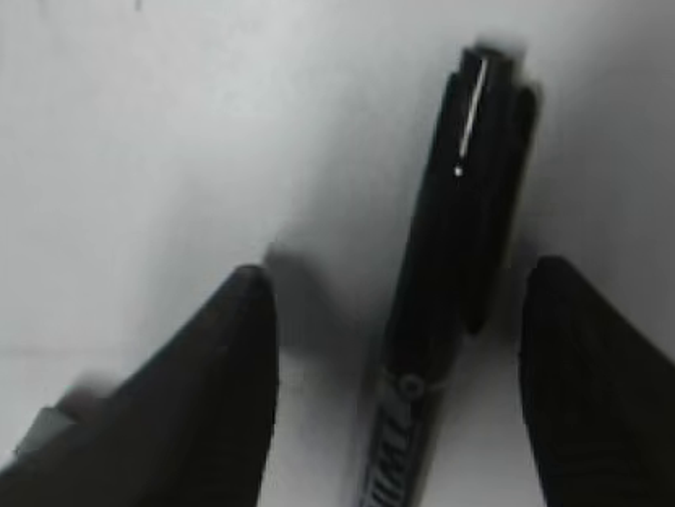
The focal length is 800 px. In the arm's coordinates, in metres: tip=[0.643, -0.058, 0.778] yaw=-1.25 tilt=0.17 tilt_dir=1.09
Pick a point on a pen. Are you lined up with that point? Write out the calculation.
Pen: pixel (460, 223)
Where the gripper would land: (404, 329)
Offset right in the picture ≈ 0.008 m
Offset up in the picture ≈ 0.021 m
Picture right, in the arm's axes = (cos(yaw), sin(yaw)) = (cos(-1.25), sin(-1.25)) = (0.315, -0.949)
Picture up, in the arm's axes = (-sin(yaw), cos(yaw)) = (0.949, 0.315)
Move = offset right × picture right + offset up × picture up = 0.008 × (0.315, -0.949) + 0.021 × (0.949, 0.315) = (0.022, -0.001) m
Goal = tip + move = (0.643, -0.058) + (0.022, -0.001) = (0.665, -0.059) m
Length of the move = √(0.022² + (-0.001)²) = 0.022 m
Lined up (within 0.02 m)? 0.022 ≥ 0.02, so no
